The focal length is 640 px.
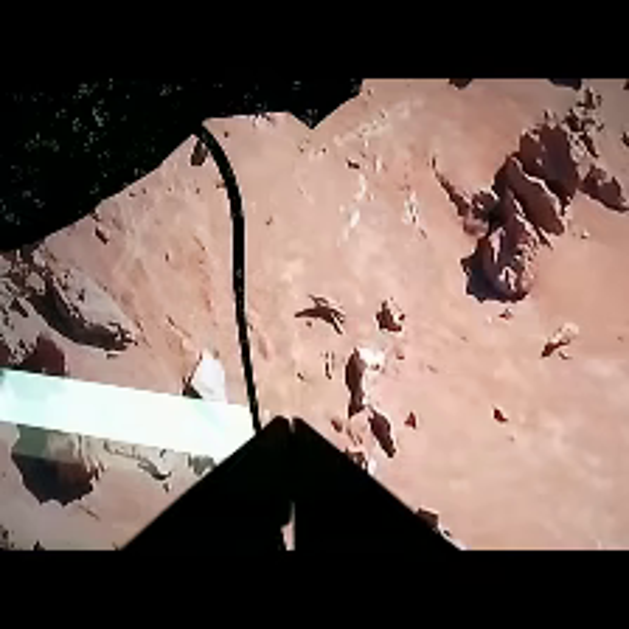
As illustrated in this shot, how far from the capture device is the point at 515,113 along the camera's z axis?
33.9 centimetres

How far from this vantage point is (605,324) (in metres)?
0.330

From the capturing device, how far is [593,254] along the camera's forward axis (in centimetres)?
33.2

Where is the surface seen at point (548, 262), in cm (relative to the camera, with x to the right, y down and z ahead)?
(14.2, -4.5, 33.4)

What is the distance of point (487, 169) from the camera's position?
1.113ft

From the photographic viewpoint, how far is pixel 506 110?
34.0 centimetres

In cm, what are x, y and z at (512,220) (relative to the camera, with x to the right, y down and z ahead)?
(12.4, -6.7, 33.6)

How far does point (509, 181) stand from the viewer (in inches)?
13.30

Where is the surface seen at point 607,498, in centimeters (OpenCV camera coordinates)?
(16.9, 7.5, 32.8)

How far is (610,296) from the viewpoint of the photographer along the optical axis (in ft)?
1.082

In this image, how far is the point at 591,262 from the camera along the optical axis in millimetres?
332

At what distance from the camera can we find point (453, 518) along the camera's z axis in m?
0.338
